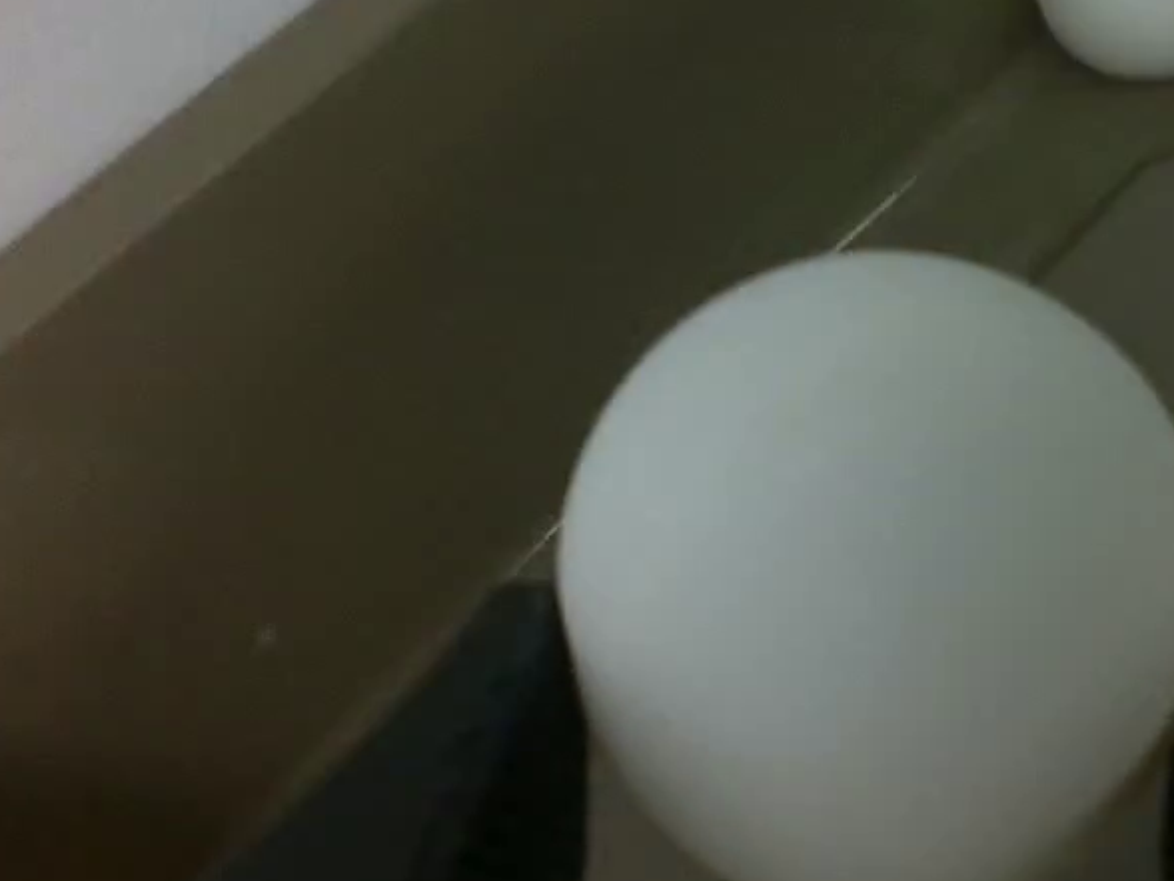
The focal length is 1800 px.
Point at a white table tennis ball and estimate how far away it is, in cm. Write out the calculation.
Position in the image: (885, 528)
Opposite edges: (655, 822), (1101, 336)
Size in the image = √((1101 − 655)² + (822 − 336)²) = 660 px
Physical size ≈ 3.9 cm
Distance = focal length × physical size ÷ size in the image = 1800 × 3.9 ÷ 660 = 10.6 cm
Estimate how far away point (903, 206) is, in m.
0.334
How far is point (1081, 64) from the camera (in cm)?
34.8
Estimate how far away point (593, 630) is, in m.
0.104
